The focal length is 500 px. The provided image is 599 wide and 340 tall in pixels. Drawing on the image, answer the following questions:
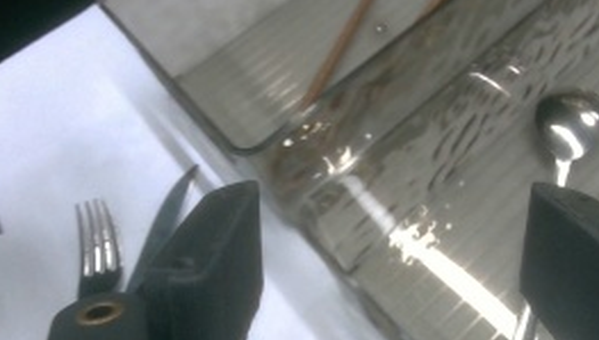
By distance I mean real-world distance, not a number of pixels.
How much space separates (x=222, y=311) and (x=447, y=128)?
0.169 metres

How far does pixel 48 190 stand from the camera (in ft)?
1.047

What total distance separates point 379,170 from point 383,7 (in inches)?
6.70

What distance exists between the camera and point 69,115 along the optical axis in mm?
350

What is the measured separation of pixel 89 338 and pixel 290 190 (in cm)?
16.8

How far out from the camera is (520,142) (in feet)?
0.828

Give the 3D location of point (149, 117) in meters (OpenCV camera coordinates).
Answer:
(-0.096, -0.034, 0.331)

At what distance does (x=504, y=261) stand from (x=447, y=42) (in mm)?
107

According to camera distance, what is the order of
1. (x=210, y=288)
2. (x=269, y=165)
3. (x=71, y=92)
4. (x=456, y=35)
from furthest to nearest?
1. (x=71, y=92)
2. (x=456, y=35)
3. (x=269, y=165)
4. (x=210, y=288)

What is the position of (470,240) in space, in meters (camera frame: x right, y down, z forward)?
(0.083, 0.034, 0.233)

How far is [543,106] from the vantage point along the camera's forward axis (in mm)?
256

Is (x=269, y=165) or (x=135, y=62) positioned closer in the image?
(x=269, y=165)

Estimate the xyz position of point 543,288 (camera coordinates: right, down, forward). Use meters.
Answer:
(0.045, 0.022, 0.088)

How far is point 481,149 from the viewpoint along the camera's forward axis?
254mm

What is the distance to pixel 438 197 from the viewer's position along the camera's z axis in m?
0.249

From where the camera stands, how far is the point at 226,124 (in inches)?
12.26

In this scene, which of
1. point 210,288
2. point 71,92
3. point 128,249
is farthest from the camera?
point 71,92

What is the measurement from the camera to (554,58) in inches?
9.73

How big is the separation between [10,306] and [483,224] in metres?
0.257

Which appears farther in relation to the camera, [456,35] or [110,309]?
[456,35]

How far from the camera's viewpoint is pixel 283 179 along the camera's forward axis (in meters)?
0.219

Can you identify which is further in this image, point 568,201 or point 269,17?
point 269,17

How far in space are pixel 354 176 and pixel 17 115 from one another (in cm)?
28.1
